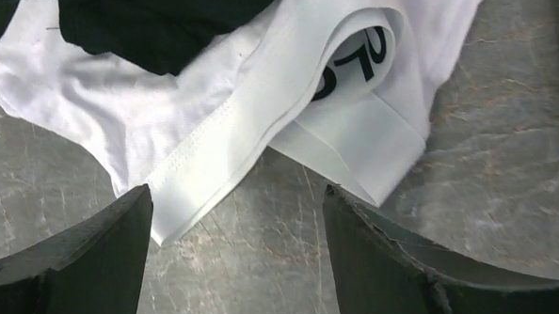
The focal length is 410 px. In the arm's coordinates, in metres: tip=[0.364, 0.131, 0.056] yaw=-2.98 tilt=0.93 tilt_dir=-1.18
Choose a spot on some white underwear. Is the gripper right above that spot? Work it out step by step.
White underwear: pixel (248, 100)
Where the gripper would land: (267, 183)
Error right in the image: about -0.003 m
Error up in the image: about 0.037 m
Image right, in the arm's axes = (cos(yaw), sin(yaw)) = (cos(-2.98), sin(-2.98)) = (-0.987, -0.161)
Image up, in the arm's axes = (-sin(yaw), cos(yaw)) = (0.161, -0.987)
Move = error right * image right + error up * image up = -0.003 * (-0.987, -0.161) + 0.037 * (0.161, -0.987) = (0.009, -0.036) m
Goal = tip + move = (0.364, 0.131) + (0.009, -0.036) = (0.373, 0.095) m
Length of the move = sqrt(0.009^2 + (-0.036)^2) = 0.037 m
Lined up (within 0.02 m)? 0.037 >= 0.02, so no
